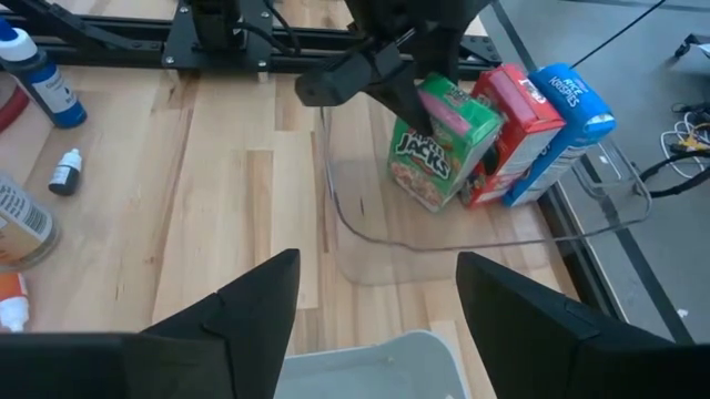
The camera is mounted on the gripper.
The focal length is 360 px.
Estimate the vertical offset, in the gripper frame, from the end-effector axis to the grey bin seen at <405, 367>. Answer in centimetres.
Go 15.6cm down.

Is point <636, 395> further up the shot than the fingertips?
No.

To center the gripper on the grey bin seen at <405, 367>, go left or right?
I'm going with right.

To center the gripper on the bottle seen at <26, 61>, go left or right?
I'm going with left.

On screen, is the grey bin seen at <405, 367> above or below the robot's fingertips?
The grey bin seen at <405, 367> appears below the robot's fingertips in the image.

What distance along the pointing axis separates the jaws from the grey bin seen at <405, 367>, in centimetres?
Close to 11.3cm.

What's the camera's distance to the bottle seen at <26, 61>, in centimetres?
Maybe 31.6cm.

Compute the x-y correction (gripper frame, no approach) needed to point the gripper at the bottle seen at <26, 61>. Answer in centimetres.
Go 30.0cm left and 6.1cm up.

